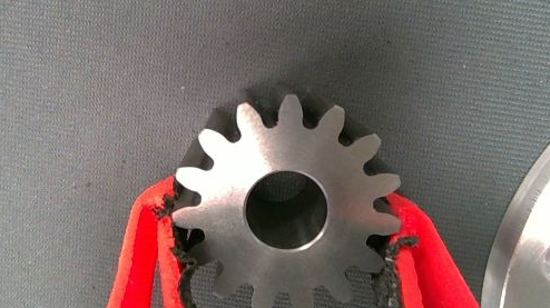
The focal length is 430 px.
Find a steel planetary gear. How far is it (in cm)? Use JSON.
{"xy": [291, 247], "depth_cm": 7.8}
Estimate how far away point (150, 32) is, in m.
0.098
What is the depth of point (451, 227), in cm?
10.0
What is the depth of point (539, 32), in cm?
9.5
